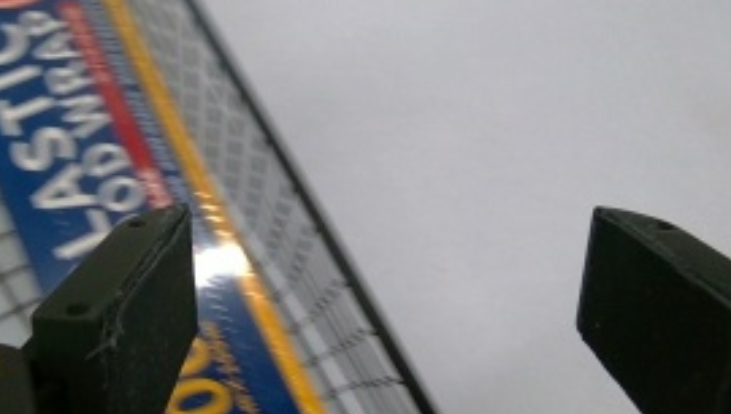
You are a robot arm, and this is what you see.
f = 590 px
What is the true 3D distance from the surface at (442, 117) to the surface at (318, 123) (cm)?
5.4 cm
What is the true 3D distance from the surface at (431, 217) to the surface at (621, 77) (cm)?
11.8 cm
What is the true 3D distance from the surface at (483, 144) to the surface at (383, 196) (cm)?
5.1 cm
